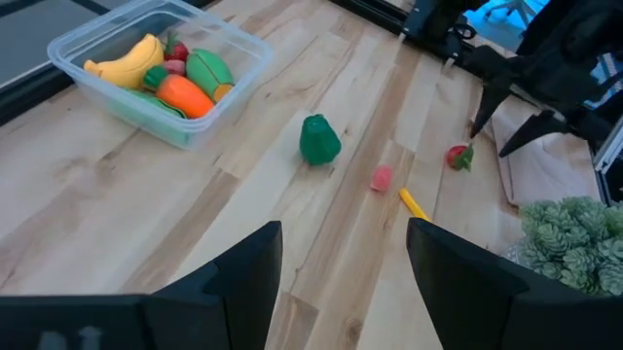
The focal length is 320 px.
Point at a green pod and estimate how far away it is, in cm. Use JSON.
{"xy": [208, 73], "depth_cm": 36.2}
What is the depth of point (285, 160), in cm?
38.1
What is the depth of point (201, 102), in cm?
35.7
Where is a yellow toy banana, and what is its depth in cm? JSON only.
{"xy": [122, 72], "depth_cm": 33.9}
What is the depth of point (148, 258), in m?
0.278
